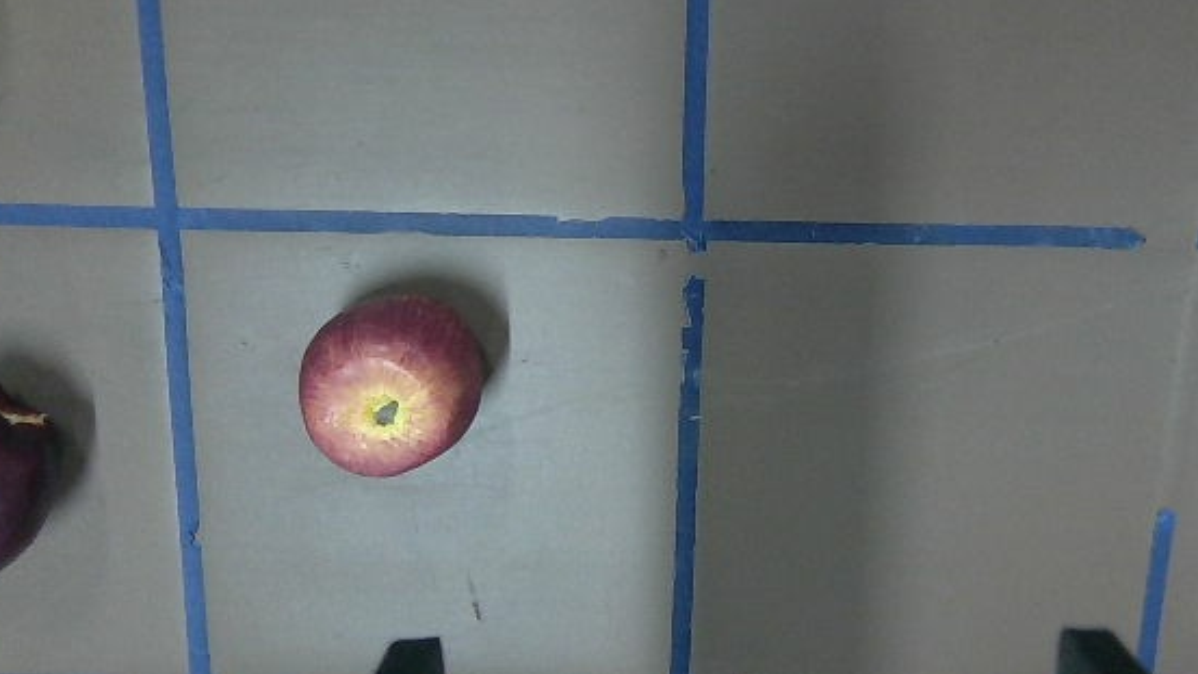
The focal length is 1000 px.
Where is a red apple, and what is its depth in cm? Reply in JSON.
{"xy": [391, 386], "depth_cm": 40.8}
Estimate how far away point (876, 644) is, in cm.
50.9
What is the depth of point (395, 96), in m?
0.444
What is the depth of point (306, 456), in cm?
48.0
